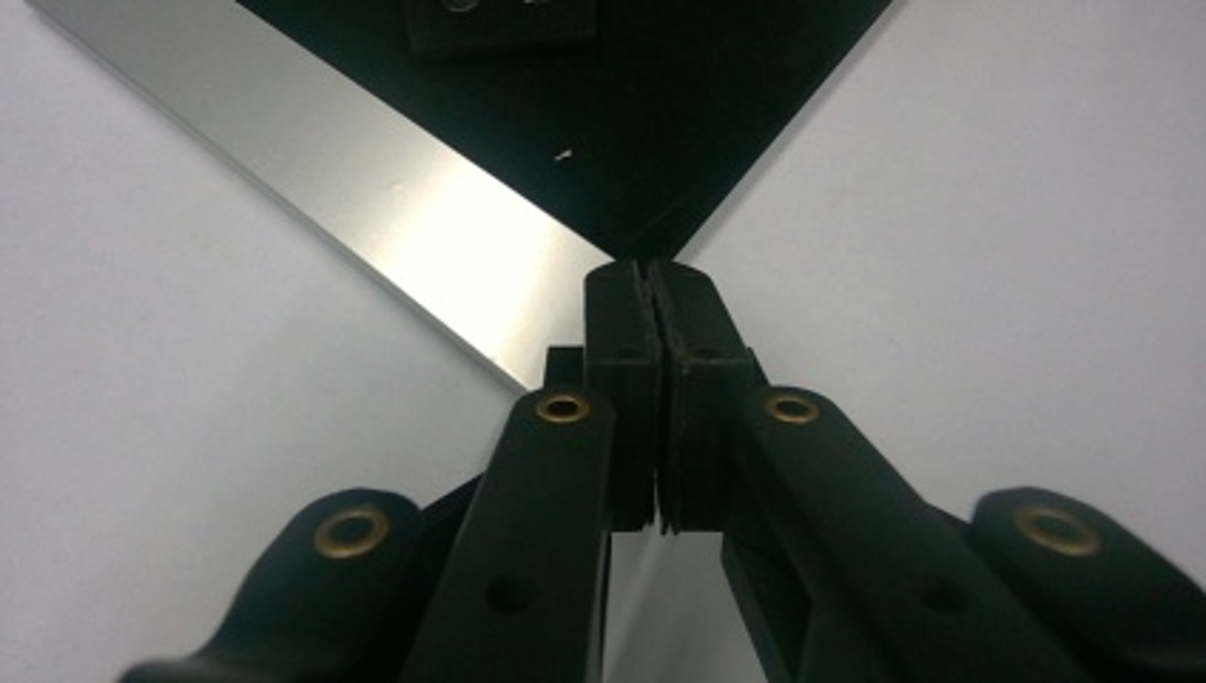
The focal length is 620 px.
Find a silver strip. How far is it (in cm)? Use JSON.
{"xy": [430, 214], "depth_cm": 12.3}
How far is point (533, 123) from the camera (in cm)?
12.4
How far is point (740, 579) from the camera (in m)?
0.077
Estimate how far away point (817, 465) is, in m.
0.065
